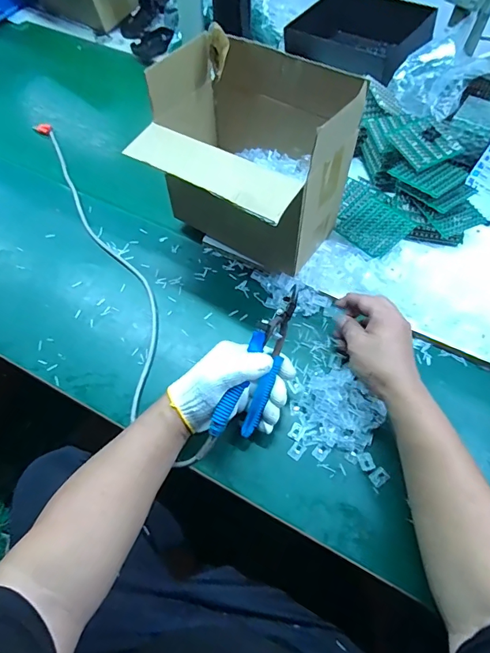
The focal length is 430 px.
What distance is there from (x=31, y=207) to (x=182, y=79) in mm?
348

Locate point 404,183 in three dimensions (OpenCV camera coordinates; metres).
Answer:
(0.241, -0.215, 0.652)

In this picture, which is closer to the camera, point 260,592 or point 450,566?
point 450,566

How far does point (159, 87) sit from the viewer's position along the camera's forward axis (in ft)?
1.786

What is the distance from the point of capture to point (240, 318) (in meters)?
0.620

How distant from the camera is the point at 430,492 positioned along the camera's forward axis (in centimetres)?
42.9

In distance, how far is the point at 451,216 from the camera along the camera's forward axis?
62.8 cm

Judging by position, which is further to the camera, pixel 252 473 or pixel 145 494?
pixel 252 473

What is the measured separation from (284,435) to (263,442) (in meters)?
0.028

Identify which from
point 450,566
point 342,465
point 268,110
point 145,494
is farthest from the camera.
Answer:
point 268,110

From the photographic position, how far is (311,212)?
1.804 feet

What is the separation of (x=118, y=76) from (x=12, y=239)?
1.840ft

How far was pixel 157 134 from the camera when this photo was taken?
548 millimetres

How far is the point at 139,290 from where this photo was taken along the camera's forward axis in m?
0.646

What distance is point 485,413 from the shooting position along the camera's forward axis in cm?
54.6

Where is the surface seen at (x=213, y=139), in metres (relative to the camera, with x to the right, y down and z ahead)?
(-0.049, -0.289, 0.668)

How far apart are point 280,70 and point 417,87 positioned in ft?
0.861

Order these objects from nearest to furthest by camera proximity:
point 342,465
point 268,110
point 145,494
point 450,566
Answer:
1. point 450,566
2. point 145,494
3. point 342,465
4. point 268,110

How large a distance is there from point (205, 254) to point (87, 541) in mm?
422

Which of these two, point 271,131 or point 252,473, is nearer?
point 252,473

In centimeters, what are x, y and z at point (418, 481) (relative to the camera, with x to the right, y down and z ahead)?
(17.7, 15.8, 44.1)

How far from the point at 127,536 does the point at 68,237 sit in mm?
471

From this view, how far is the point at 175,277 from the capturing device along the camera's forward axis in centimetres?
65.6
